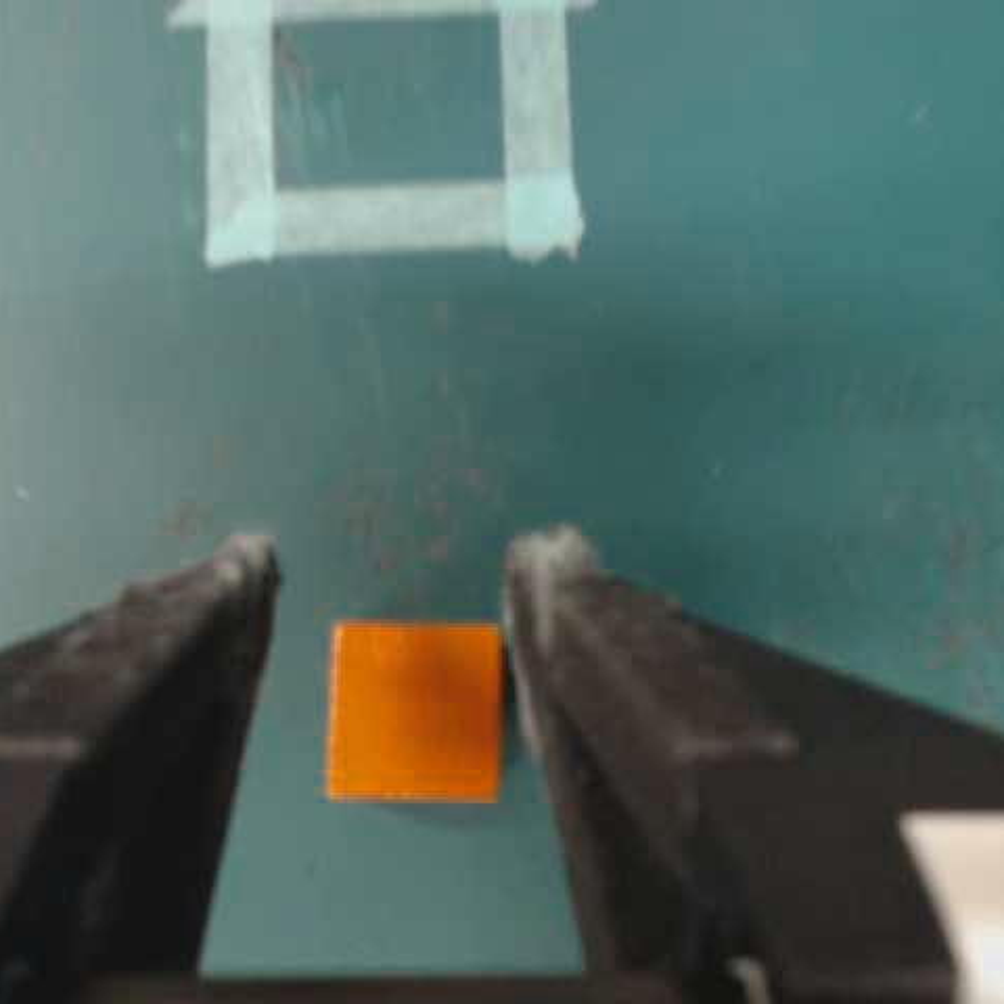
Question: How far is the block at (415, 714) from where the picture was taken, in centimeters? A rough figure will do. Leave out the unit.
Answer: 19

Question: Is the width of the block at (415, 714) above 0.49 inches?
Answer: yep

